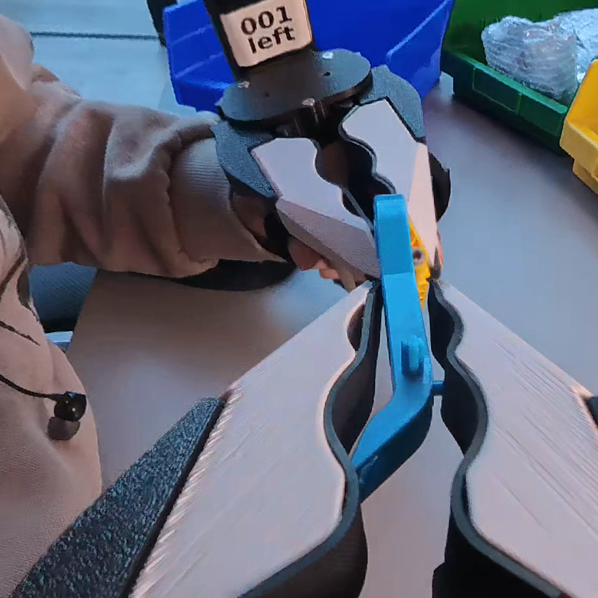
- depth at pixel (588, 240): 16.9 in
- pixel (223, 476) depth: 3.2 in
- estimated 3D distance, pixel (170, 166) to pixel (203, 245): 1.9 in
- depth of pixel (335, 393): 3.8 in
